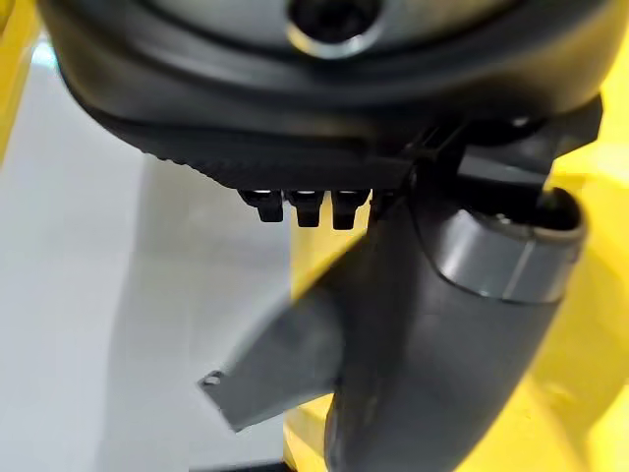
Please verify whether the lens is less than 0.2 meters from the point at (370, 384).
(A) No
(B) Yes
(B) Yes
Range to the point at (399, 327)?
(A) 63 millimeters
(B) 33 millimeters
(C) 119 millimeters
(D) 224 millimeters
(A) 63 millimeters
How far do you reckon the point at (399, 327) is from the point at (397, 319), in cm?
0.2 centimeters
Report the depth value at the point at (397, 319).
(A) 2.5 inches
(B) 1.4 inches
(A) 2.5 inches
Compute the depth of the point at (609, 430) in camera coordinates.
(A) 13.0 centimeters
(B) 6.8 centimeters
(A) 13.0 centimeters
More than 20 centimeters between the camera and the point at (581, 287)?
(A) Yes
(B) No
(B) No
